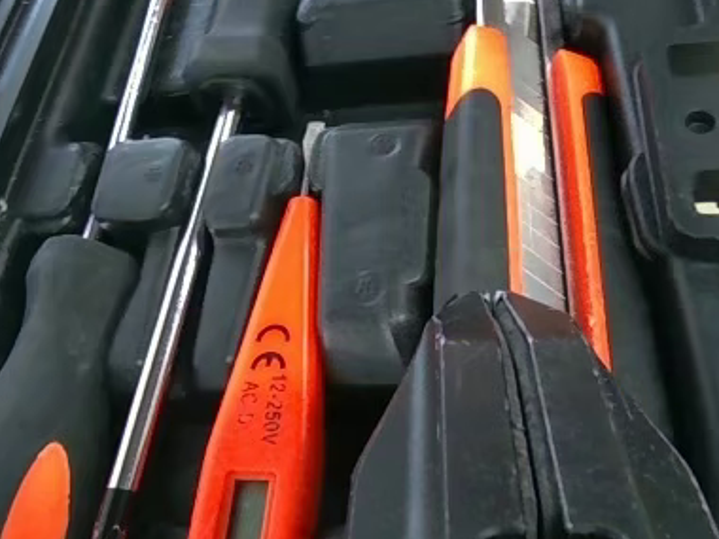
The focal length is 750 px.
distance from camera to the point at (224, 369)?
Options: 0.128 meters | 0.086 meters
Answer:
0.128 meters
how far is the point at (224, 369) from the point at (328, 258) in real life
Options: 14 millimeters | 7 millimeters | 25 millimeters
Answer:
25 millimeters
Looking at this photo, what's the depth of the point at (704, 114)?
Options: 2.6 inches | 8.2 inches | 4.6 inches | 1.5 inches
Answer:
4.6 inches
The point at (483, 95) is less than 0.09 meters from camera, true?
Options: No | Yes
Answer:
No
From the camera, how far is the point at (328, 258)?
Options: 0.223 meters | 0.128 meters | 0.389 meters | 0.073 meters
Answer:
0.128 meters
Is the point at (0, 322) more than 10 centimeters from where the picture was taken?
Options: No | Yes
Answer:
Yes
